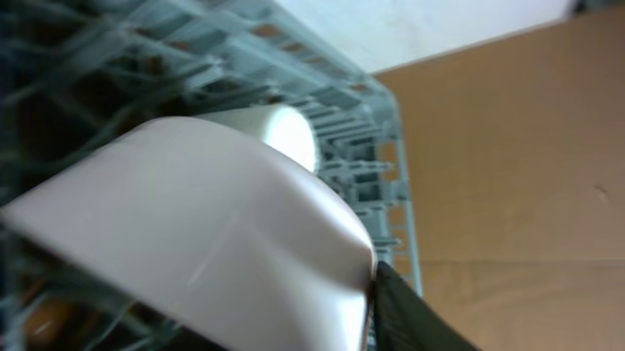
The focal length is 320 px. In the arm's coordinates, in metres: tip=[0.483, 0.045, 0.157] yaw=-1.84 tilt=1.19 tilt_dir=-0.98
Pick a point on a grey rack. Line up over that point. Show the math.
Grey rack: pixel (118, 62)
Where the gripper would land: (70, 287)
Error right in the picture ≈ -0.010 m, ignoring height (the point only appears right of the landing spot because of the viewpoint)
Error up in the picture ≈ 0.139 m
Picture right, in the arm's axes = (cos(yaw), sin(yaw)) = (cos(-1.84), sin(-1.84)) = (-0.266, -0.964)
Picture up, in the arm's axes = (-sin(yaw), cos(yaw)) = (0.964, -0.266)
Move = error right · picture right + error up · picture up = -0.010 · (-0.266, -0.964) + 0.139 · (0.964, -0.266) = (0.137, -0.027) m
Goal = tip + move = (0.483, 0.045) + (0.137, -0.027) = (0.620, 0.018) m
Distance to move = √(0.137² + (-0.027)²) = 0.140 m
Already lined up (within 0.02 m)? 0.140 ≥ 0.02, so no
